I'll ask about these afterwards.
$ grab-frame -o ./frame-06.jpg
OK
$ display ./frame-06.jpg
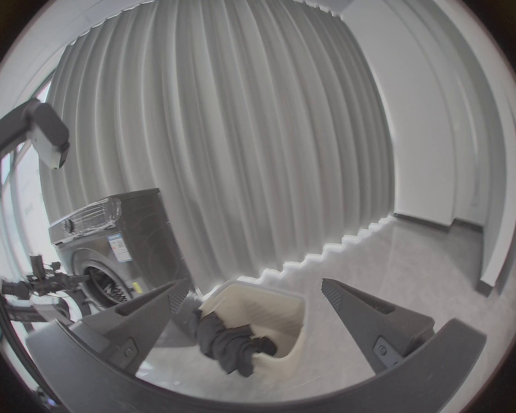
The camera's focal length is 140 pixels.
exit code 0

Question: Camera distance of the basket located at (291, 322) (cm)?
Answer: 52.2 cm

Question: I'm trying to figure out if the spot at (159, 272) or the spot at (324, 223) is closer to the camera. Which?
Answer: the spot at (159, 272)

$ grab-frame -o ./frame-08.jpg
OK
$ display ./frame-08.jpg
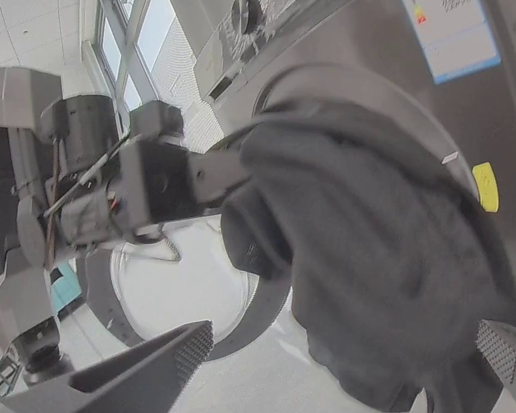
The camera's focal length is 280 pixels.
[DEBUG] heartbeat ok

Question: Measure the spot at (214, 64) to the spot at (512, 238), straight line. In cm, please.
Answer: 56.2 cm

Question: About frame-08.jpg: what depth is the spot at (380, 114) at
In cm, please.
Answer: 30.1 cm

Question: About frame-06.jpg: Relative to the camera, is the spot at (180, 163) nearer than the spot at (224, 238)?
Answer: yes

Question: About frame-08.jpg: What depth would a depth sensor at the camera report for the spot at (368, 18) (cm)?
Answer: 23.6 cm

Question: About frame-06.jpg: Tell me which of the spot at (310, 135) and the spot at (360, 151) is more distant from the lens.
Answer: the spot at (360, 151)

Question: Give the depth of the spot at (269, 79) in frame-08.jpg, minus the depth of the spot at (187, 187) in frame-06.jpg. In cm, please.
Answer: -40.4 cm

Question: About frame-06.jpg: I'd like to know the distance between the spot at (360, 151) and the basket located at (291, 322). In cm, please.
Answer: 139.0 cm

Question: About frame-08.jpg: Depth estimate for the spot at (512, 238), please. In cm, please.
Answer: 22.6 cm

